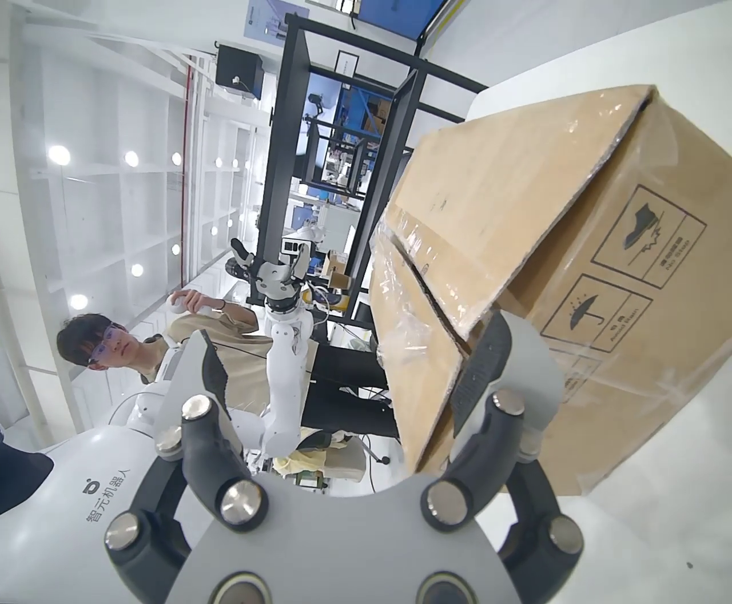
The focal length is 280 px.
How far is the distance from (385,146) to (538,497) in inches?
44.54

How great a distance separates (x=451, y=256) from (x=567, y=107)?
9.6 cm

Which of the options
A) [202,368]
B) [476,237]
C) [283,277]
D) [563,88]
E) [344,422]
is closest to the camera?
[202,368]

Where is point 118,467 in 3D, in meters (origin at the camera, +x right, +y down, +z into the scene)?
(-0.324, 0.228, 0.369)

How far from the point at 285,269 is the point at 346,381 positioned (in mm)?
549

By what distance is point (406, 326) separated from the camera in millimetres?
246

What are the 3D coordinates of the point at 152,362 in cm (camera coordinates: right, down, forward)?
(-70.5, 21.5, 96.8)

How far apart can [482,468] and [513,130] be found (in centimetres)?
18.2

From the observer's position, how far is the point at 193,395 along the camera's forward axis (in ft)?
0.27

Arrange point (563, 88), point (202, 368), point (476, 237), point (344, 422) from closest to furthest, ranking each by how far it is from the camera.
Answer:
point (202, 368)
point (476, 237)
point (563, 88)
point (344, 422)

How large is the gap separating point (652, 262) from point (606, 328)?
0.04 m

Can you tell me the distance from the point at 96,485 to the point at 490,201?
1.764ft

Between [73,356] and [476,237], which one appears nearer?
[476,237]

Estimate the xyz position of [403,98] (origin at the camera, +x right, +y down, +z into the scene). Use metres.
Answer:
(0.157, -0.649, 0.856)

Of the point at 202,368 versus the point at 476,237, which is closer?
the point at 202,368

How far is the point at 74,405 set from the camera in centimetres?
200.4

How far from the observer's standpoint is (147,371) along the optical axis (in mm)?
967

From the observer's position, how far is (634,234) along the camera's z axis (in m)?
0.11

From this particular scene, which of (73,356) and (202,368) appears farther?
(73,356)

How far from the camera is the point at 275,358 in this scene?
0.63 meters

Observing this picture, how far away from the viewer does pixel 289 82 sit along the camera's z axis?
0.72 m

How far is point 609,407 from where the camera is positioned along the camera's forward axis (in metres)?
0.16

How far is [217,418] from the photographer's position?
0.244 ft
